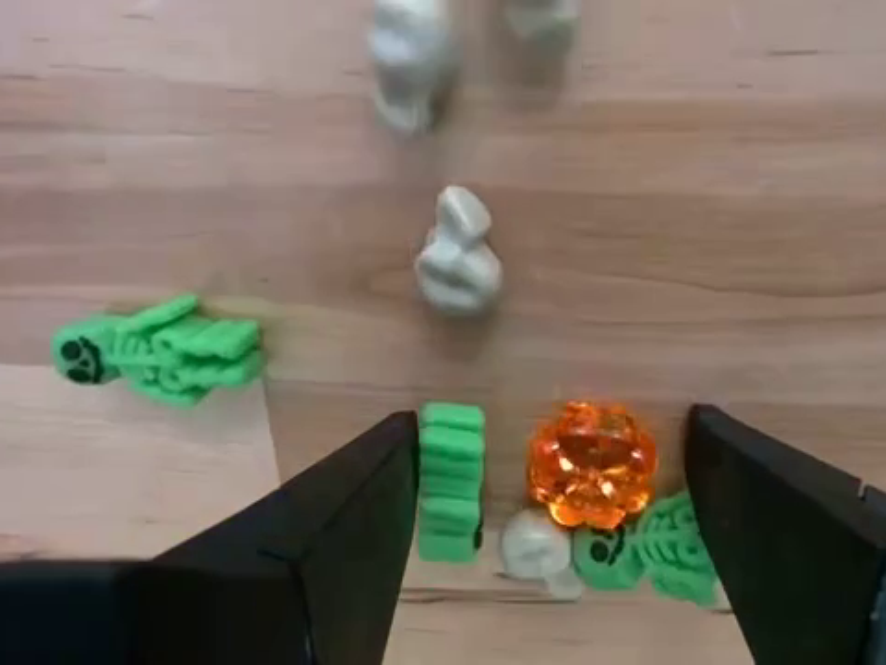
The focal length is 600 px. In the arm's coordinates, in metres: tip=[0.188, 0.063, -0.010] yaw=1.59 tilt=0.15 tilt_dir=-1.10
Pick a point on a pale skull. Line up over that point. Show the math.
Pale skull: pixel (538, 544)
Where the gripper would land: (562, 433)
Offset right in the picture ≈ -0.003 m
Offset up in the picture ≈ -0.022 m
Picture right, in the arm's axes = (cos(yaw), sin(yaw)) = (cos(1.59), sin(1.59)) = (-0.019, 1.000)
Picture up, in the arm's axes = (-sin(yaw), cos(yaw)) = (-1.000, -0.019)
Move = offset right · picture right + offset up · picture up = -0.003 · (-0.019, 1.000) + (-0.022) · (-1.000, -0.019) = (0.022, -0.003) m
New position = tip + move = (0.188, 0.063) + (0.022, -0.003) = (0.210, 0.060) m
Length of the move = √(0.022² + (-0.003)²) = 0.022 m
Lined up to begin with (within 0.02 m)? 0.022 ≥ 0.02, so no
